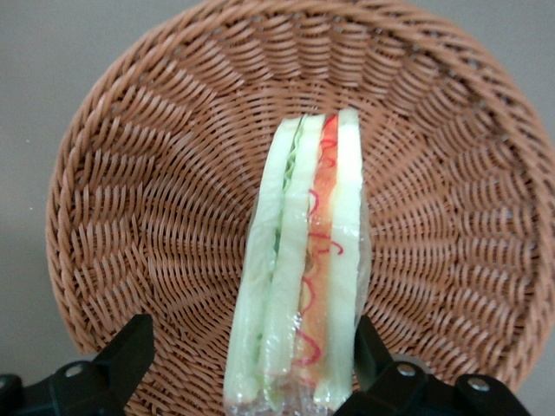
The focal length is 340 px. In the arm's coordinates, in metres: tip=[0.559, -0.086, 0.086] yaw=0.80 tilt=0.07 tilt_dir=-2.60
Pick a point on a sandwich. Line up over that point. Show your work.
Sandwich: pixel (305, 259)
Spot straight below the gripper: (254, 320)
Gap right in the picture ≈ 0.025 m
Gap up in the picture ≈ 0.035 m
Picture right, in the arm's axes = (cos(yaw), sin(yaw)) = (cos(0.80), sin(0.80)) = (0.697, 0.717)
Picture up, in the arm's axes = (-sin(yaw), cos(yaw)) = (-0.717, 0.697)
Move = gap right · picture right + gap up · picture up = 0.025 · (0.697, 0.717) + 0.035 · (-0.717, 0.697) = (-0.008, 0.042) m
Goal = tip + move = (0.559, -0.086) + (-0.008, 0.042) = (0.551, -0.044) m
Length of the move = √((-0.008)² + 0.042²) = 0.043 m
Lined up already (within 0.02 m)? 0.043 ≥ 0.02, so no
